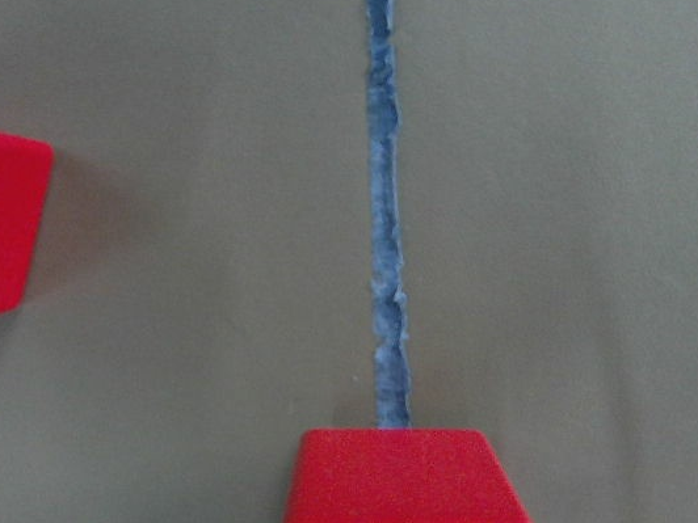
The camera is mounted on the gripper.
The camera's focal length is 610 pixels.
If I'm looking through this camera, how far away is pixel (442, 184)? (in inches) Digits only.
6.7

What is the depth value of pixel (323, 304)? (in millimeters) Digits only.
175

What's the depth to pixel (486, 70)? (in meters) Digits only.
0.168

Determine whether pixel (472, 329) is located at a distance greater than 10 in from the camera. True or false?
false

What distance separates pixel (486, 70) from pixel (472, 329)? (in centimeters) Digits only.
7.3

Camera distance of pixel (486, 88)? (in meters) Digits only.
0.168

